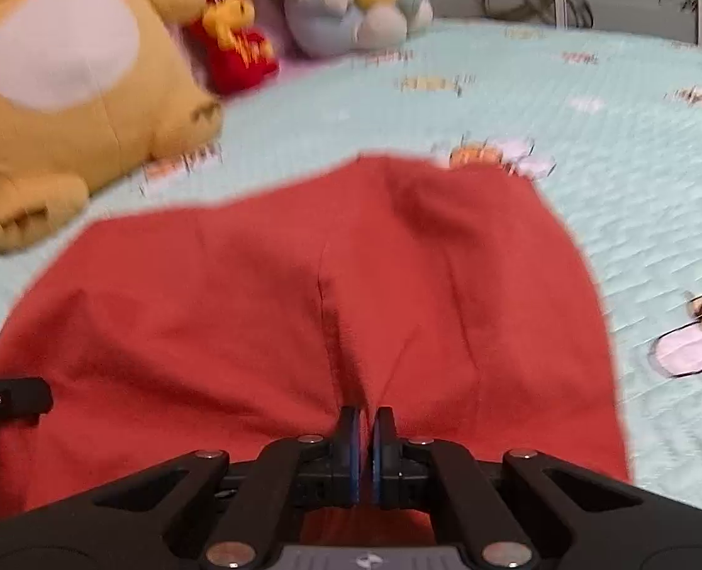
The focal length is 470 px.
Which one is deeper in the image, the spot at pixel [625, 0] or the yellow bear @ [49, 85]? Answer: The spot at pixel [625, 0].
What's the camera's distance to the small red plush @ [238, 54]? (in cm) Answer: 89.0 cm.
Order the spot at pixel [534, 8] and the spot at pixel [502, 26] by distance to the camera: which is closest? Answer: The spot at pixel [502, 26].
